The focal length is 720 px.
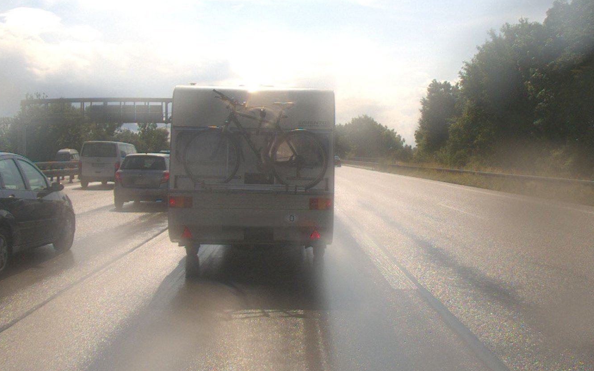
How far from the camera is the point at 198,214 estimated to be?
911 centimetres

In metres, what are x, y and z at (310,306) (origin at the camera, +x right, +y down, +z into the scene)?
(0.17, 1.46, 9.22)

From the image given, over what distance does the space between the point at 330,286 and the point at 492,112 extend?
39083mm

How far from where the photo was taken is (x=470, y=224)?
53.8 feet

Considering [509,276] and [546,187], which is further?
[546,187]

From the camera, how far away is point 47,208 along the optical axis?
10.2 m

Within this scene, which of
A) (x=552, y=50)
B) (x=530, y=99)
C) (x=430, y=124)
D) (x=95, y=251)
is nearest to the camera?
(x=95, y=251)

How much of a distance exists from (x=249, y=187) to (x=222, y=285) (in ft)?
3.81

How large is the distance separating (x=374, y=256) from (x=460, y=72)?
4155 centimetres

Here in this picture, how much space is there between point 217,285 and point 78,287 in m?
1.62

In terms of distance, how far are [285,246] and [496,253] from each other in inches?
149

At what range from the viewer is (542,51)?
3598 cm

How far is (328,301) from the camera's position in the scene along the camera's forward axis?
9.11 m

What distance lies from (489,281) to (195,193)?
3.83 m

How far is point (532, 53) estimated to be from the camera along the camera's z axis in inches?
1411

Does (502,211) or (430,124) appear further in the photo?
(430,124)

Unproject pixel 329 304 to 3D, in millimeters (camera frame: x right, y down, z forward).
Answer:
(417, 1435, 9205)

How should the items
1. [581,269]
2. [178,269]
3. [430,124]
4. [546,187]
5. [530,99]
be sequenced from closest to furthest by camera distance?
[178,269]
[581,269]
[546,187]
[530,99]
[430,124]

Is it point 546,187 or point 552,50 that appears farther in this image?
point 552,50

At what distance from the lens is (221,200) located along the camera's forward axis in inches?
360

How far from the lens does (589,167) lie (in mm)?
32885

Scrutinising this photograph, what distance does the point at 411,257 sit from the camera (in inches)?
430

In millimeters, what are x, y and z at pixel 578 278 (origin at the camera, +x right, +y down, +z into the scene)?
(3541, 1121, 9092)
